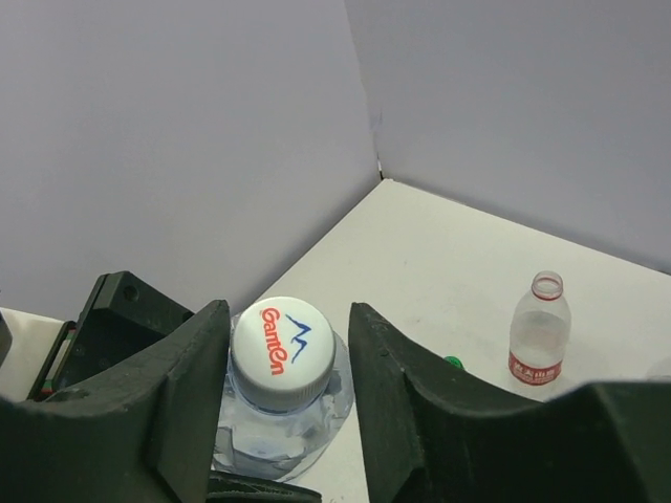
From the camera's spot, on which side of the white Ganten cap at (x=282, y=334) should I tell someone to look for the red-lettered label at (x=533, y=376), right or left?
right
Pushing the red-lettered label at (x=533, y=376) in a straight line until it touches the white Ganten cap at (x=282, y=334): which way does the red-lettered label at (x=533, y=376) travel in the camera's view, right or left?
left
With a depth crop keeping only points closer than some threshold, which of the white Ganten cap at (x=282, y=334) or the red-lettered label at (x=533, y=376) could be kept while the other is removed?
the white Ganten cap
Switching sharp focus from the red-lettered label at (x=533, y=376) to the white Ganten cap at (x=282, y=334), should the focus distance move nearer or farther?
nearer
